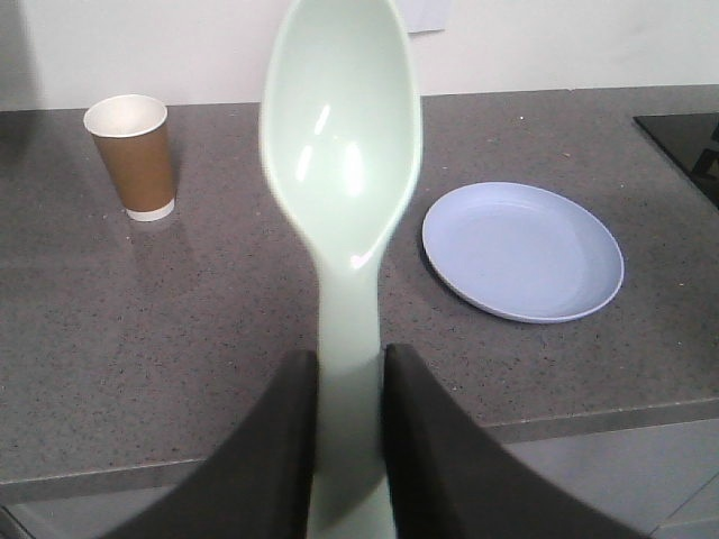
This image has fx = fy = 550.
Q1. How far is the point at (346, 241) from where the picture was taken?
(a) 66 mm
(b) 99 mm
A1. b

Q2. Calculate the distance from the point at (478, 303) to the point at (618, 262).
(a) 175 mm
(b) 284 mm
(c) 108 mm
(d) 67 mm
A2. a

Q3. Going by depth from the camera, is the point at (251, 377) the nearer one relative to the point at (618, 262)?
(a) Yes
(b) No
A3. a

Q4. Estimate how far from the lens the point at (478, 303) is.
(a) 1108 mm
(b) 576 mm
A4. b

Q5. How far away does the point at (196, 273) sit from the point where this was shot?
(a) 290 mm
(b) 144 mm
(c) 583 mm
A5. c

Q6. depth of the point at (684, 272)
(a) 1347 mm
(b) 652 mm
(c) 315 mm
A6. b

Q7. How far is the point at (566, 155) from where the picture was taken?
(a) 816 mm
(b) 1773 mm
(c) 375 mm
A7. a

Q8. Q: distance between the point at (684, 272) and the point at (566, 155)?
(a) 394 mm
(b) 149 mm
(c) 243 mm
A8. c

